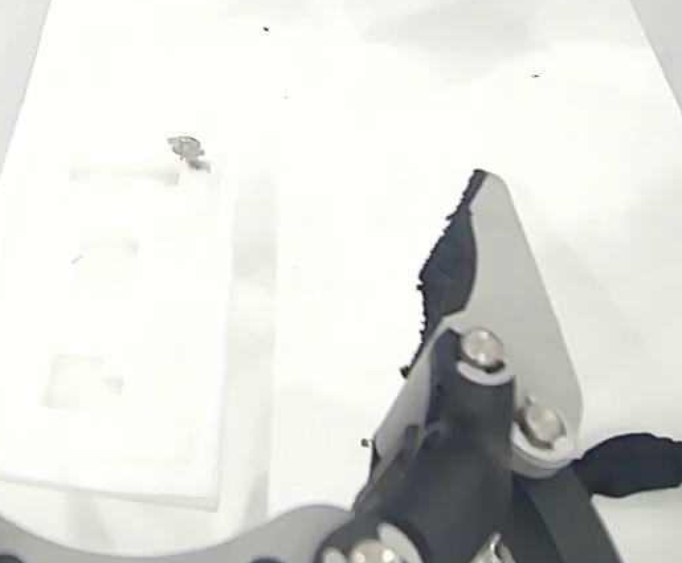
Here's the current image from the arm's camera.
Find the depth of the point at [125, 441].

42.1 centimetres.

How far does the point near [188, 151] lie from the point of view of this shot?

51.4 centimetres.

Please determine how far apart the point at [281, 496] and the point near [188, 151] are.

26.2 centimetres.

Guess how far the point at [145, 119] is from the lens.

56.4 centimetres.

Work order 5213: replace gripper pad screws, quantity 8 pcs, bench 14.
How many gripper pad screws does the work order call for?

8 pcs

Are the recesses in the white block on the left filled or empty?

The recesses look empty.

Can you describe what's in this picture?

A grey and black robot gripper reaches over a white surface, with a white block with recesses cut into it on the left and a small silvery metal piece near the block's top edge.

